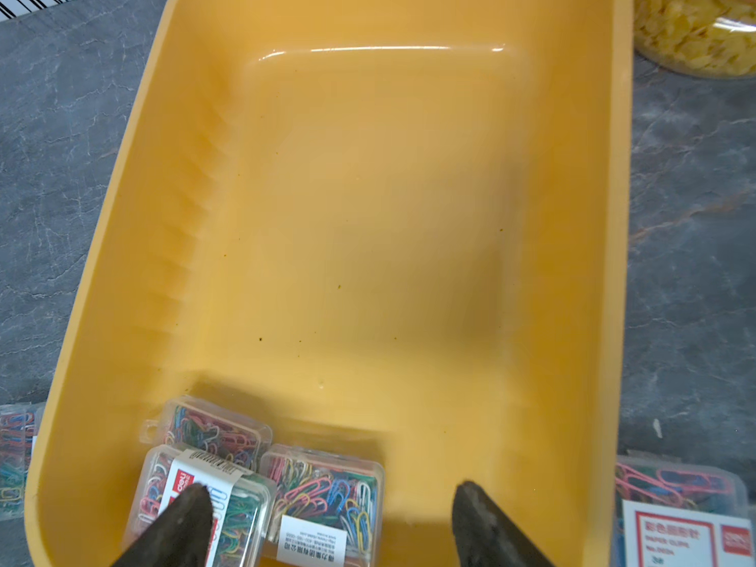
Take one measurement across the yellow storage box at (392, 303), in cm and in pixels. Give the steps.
True size ~ 25.2 cm
Endpoints: (77, 295), (624, 310)
Apparent size = sqrt((624 - 77)**2 + (310 - 295)**2) = 547 px
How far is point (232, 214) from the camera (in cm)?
25.1
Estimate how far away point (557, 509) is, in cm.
14.3
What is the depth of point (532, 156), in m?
0.21
